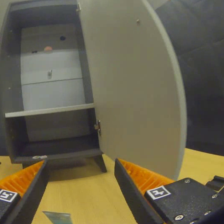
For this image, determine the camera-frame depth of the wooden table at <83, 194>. 369 millimeters.
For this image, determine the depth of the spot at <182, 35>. 797 millimeters.
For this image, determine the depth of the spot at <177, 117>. 173 millimeters.
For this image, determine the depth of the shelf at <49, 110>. 423 millimeters.
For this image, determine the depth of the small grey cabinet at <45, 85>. 662 millimeters.
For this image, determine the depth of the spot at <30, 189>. 80 millimeters.
